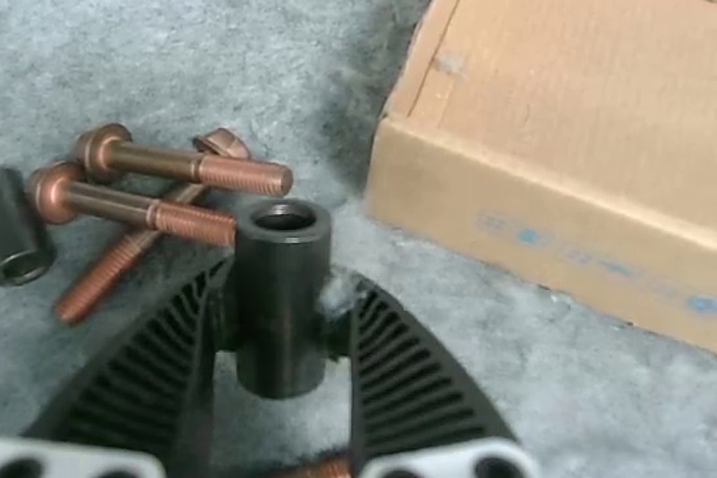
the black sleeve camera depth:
11.1 centimeters
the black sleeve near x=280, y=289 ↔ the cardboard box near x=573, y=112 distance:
14.5 centimeters
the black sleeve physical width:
1.9 centimeters
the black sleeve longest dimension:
4.0 centimeters
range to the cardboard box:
20.9 centimeters
